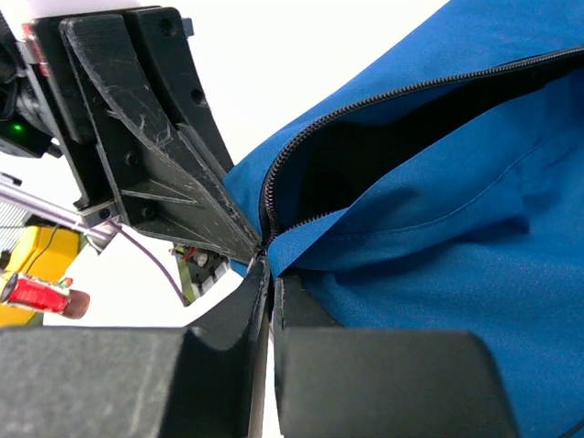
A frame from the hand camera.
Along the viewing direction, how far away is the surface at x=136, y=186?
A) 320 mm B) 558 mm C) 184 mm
C) 184 mm
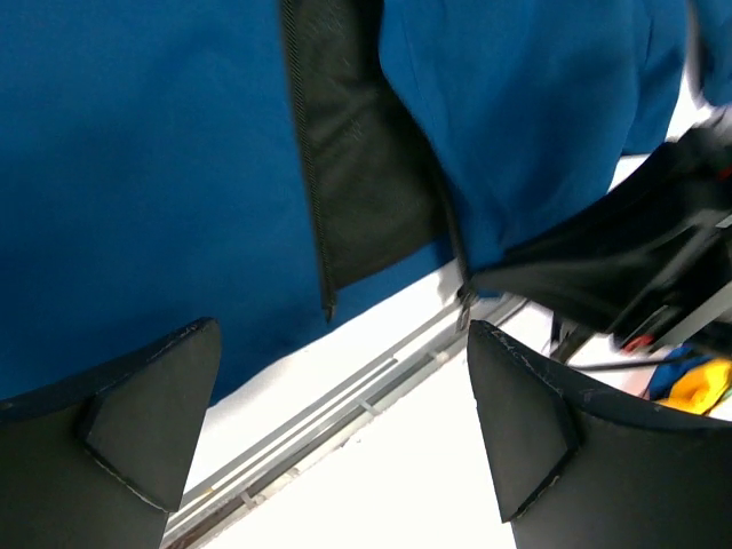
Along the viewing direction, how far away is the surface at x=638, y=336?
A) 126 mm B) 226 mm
B) 226 mm
